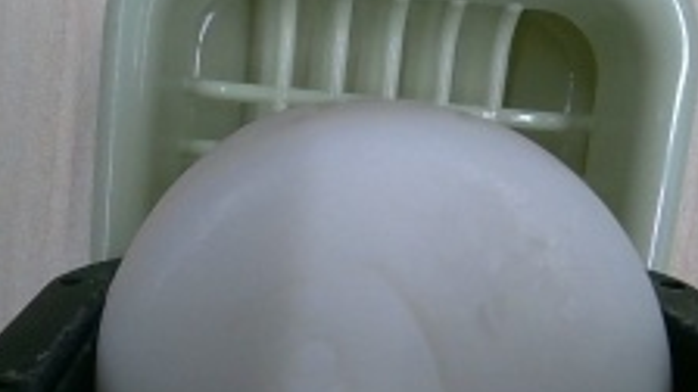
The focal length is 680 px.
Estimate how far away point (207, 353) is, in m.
0.069
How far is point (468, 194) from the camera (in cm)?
6.7
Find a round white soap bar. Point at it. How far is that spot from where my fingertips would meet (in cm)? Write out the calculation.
Where the fingertips would meet: pixel (360, 306), depth ≈ 11.4 cm
Round white soap bar: pixel (381, 365), depth ≈ 6.7 cm
Ahead = object depth - fingertip depth = 6.7 - 11.4 = -4.7 cm
Right of the fingertips ≈ -0.2 cm
Down from the fingertips ≈ 0.3 cm
Total distance = sqrt(ahead^2 + right^2 + down^2) = sqrt((-4.7)^2 + (-0.2)^2 + 0.3^2) = 4.7 cm
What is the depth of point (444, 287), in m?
0.066
